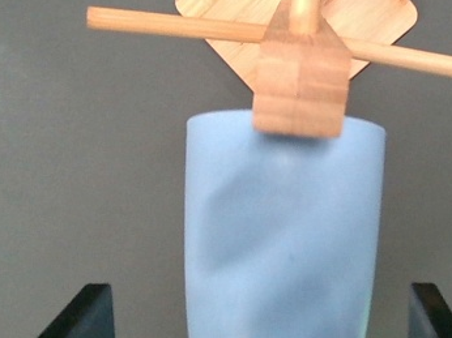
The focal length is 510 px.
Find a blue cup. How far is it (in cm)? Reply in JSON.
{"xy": [282, 209], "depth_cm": 15.7}
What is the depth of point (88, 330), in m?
0.132
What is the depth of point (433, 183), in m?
0.508
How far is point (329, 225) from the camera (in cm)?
16.0
